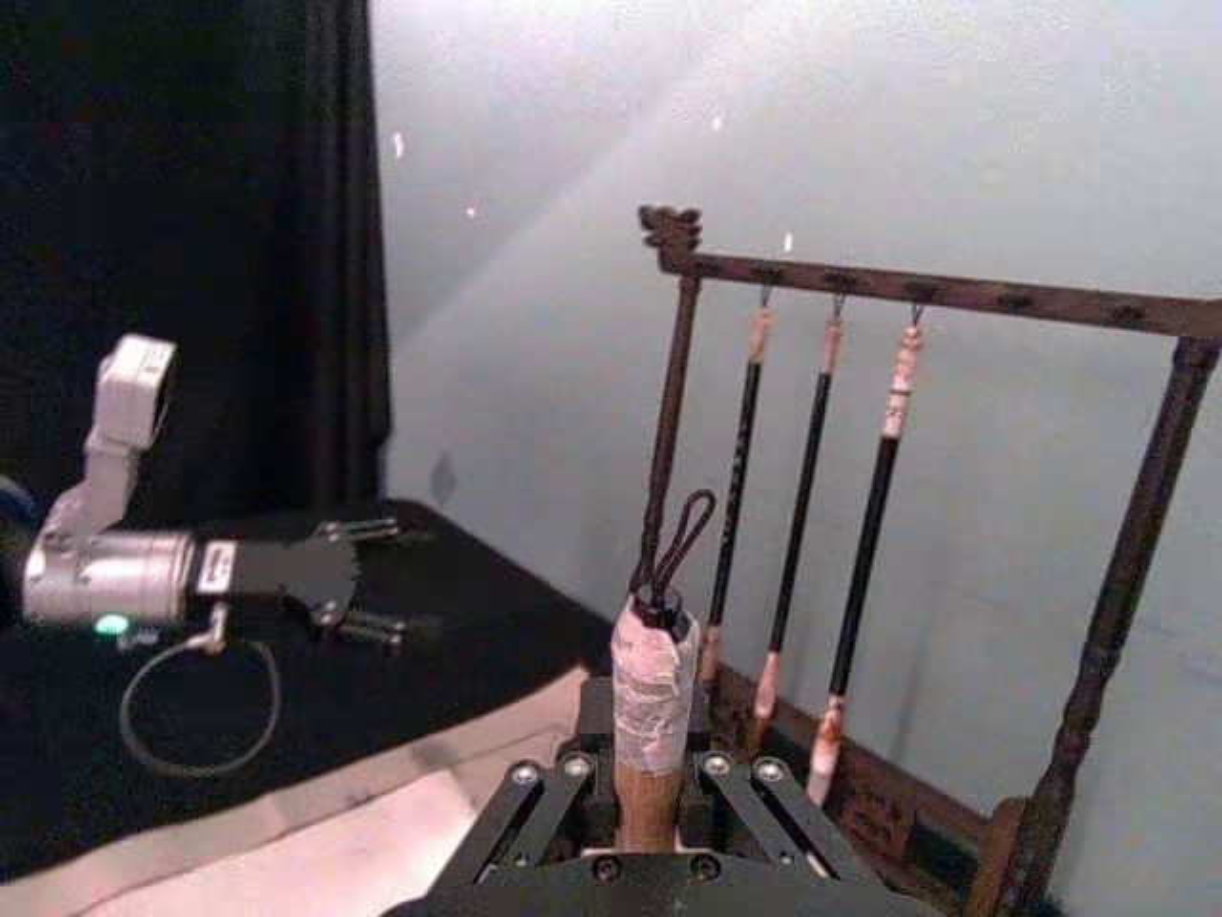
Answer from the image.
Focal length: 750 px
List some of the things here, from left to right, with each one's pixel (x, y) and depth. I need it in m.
1. black curtain: [197, 174], 0.902 m
2. white felt mat: [365, 837], 0.431 m
3. white paper sheet: [369, 858], 0.417 m
4. dark wooden brush rack: [886, 810], 0.378 m

